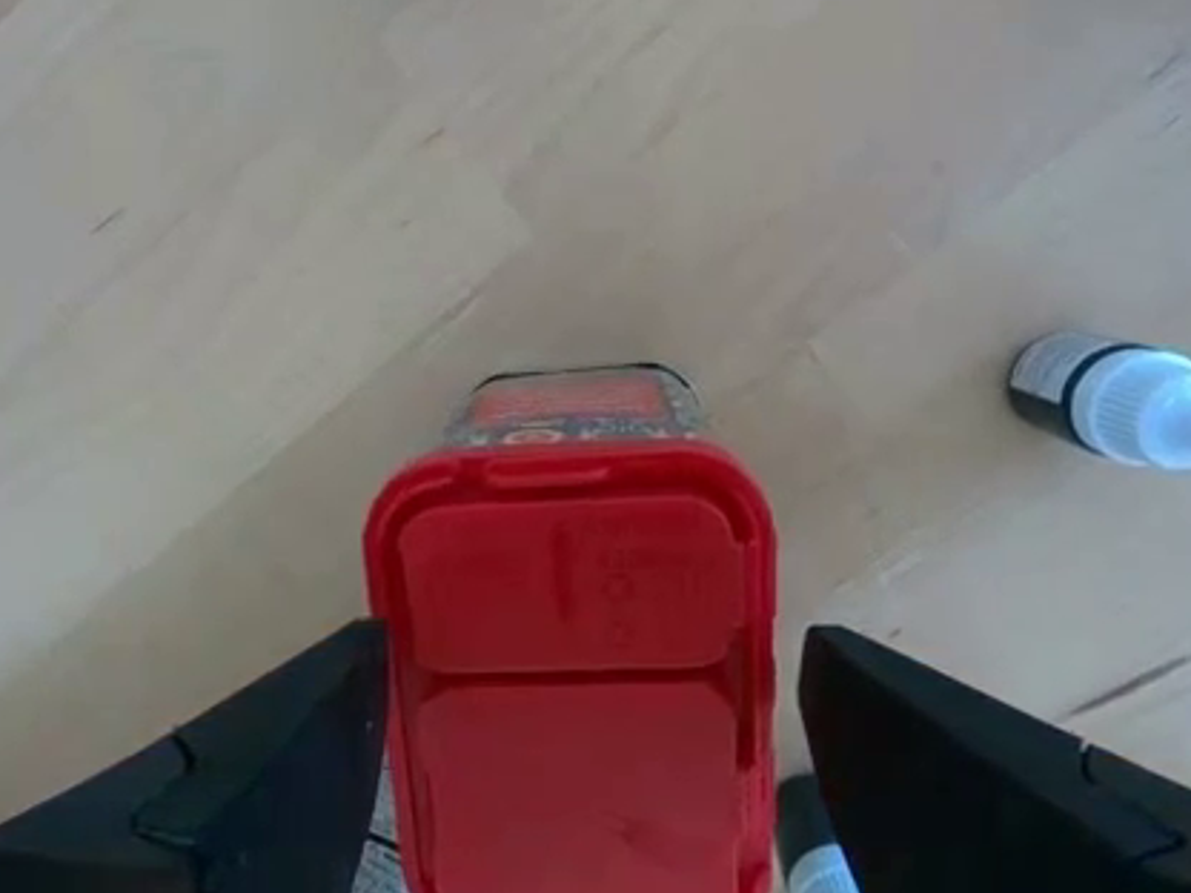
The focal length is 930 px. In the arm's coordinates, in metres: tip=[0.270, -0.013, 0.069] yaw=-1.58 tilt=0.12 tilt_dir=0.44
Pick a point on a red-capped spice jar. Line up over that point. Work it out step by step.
Red-capped spice jar: pixel (571, 694)
Spot straight below the gripper: (592, 663)
Offset right in the picture ≈ -0.002 m
Offset up in the picture ≈ -0.004 m
Picture right, in the arm's axes = (cos(yaw), sin(yaw)) = (cos(-1.58), sin(-1.58)) = (-0.009, -1.000)
Picture up, in the arm's axes = (-sin(yaw), cos(yaw)) = (1.000, -0.009)
Move = offset right · picture right + offset up · picture up = -0.002 · (-0.009, -1.000) + (-0.004) · (1.000, -0.009) = (-0.004, 0.002) m
Target = tip + move = (0.270, -0.013) + (-0.004, 0.002) = (0.266, -0.011) m
Distance to move = √((-0.004)² + 0.002²) = 0.004 m
Lined up before moving (within 0.02 m)? 0.004 < 0.02, so yes
